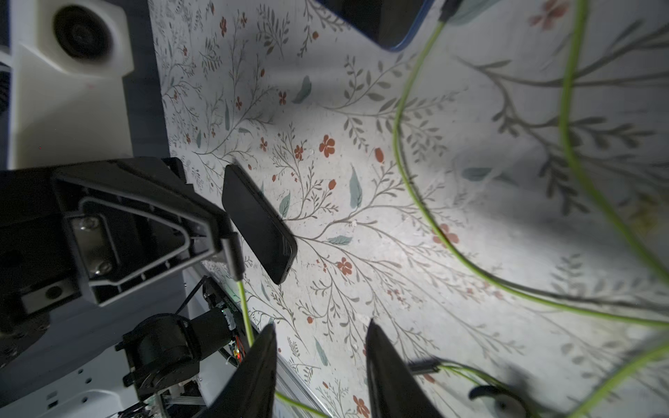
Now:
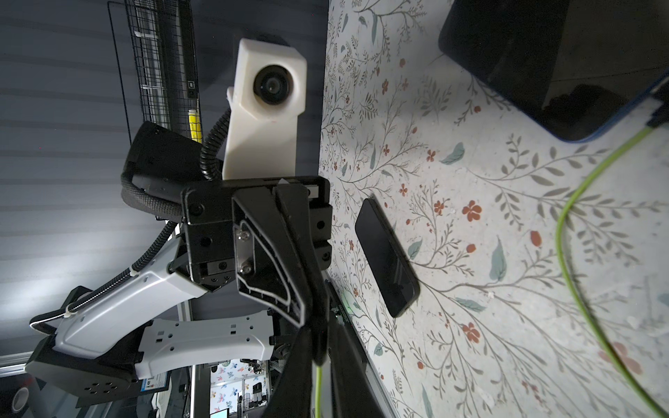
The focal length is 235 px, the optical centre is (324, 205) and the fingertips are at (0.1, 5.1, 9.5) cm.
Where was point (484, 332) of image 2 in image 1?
[355, 261]
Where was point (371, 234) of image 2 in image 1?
[240, 205]
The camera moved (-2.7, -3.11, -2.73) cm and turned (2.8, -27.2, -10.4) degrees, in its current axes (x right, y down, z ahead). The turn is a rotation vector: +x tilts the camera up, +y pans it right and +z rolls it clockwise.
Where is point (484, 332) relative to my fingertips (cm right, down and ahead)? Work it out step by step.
Match in image 1: (355, 261)
Lens distortion: small, but non-square pixels can throw off triangulation
Depth by eye ≈ 18.5 cm
Right of the camera ≈ 12.7 cm
Down from the camera ≈ 9.4 cm
Offset = (right, down, depth) - fingertips = (12.7, 9.4, 18.5) - (0.1, 5.1, 9.5) = (12.6, 4.3, 9.0) cm
Is that point where the fingertips would close? no
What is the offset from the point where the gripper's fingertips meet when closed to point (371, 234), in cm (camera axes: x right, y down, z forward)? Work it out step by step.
Match in image 1: (240, 205)
Lens distortion: small, but non-square pixels can throw off triangulation
Depth by eye ≈ 33.9 cm
Right of the camera ≈ 6.8 cm
Down from the camera ≈ 3.9 cm
Offset = (right, down, depth) - fingertips = (6.8, 3.9, 33.9) - (0.1, 5.1, 9.5) = (6.7, -1.2, 24.4) cm
Is that point where the fingertips would close? no
